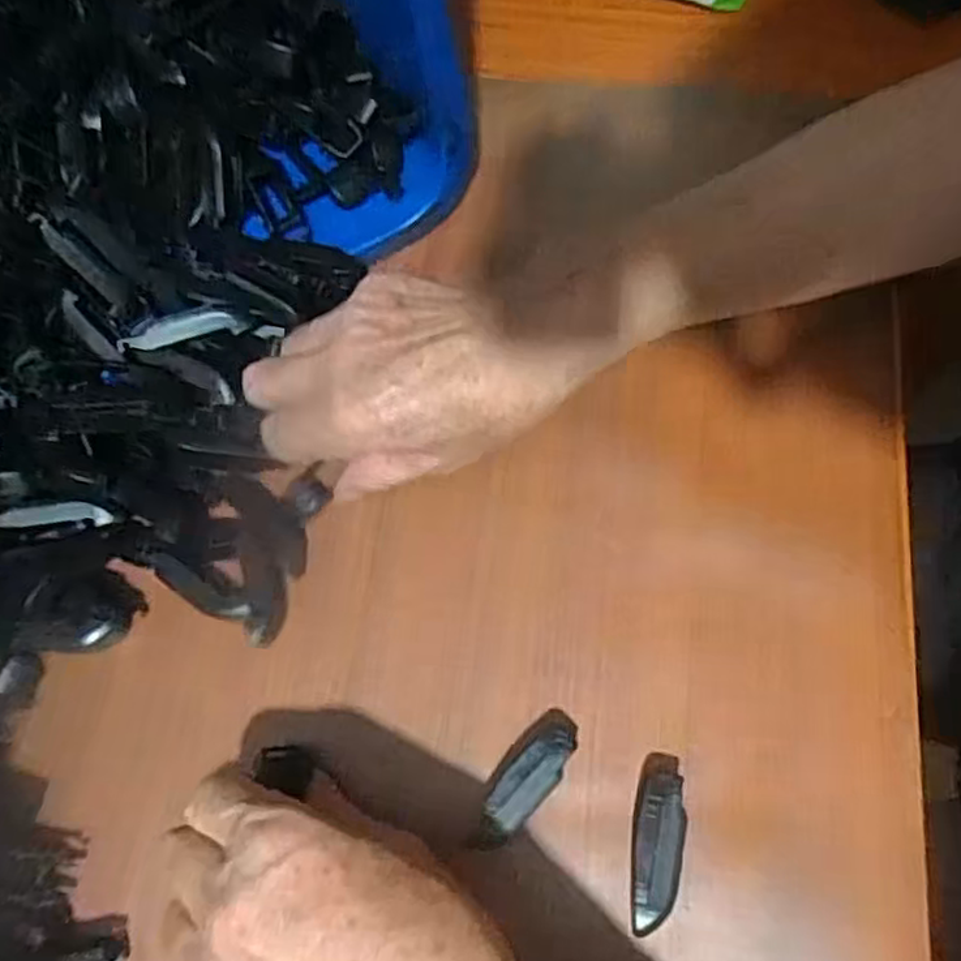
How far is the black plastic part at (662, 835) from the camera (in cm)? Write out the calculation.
Endpoints: (666, 754), (650, 936)
True size ≈ 6.9 cm
Size in pixels = √((666 - 650)² + (936 - 754)²) = 183 px
Focal length ≈ 830 px
Distance from the camera = focal length · true size / size in pixels = 830 · 6.9 / 183 = 31.3 cm
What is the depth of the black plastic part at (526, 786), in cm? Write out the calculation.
Endpoints: (571, 719), (475, 841)
True size ≈ 6.0 cm
Size in pixels = √((571 - 475)² + (841 - 719)²) = 155 px
Distance from the camera = focal length · true size / size in pixels = 830 · 6.0 / 155 = 32.1 cm
